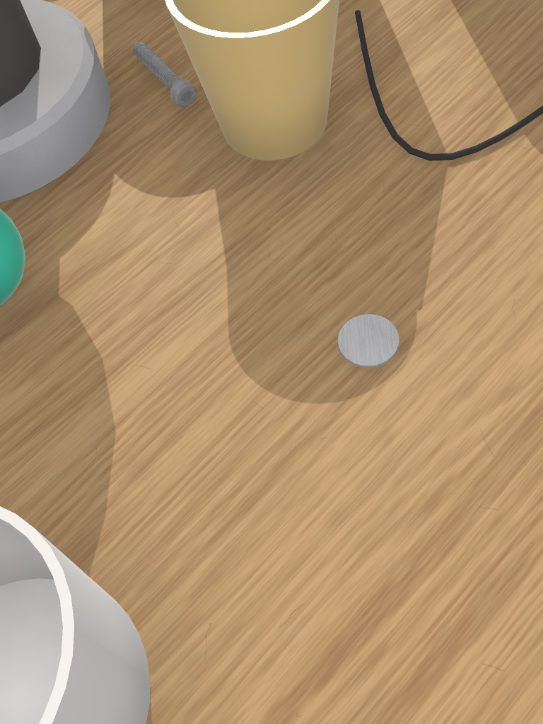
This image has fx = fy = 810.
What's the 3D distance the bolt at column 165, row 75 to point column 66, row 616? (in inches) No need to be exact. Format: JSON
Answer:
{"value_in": 12}
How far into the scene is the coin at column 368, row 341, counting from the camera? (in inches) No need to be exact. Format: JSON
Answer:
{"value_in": 13}
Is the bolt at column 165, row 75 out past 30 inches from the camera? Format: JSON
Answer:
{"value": false}
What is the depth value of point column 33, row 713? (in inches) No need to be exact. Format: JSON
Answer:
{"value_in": 11}
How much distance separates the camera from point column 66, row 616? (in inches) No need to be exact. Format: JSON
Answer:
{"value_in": 8}
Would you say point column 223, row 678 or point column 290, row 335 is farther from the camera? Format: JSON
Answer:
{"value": "point column 290, row 335"}
